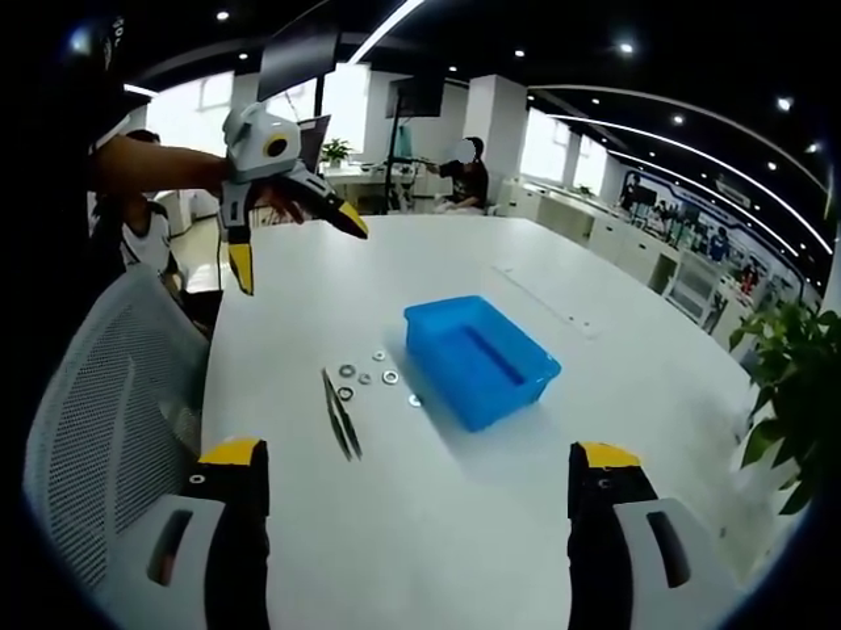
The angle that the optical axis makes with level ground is 34 deg.
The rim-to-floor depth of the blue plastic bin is 0.052 m.
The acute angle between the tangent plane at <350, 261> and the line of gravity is 90 deg.
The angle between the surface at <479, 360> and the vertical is 90 deg.
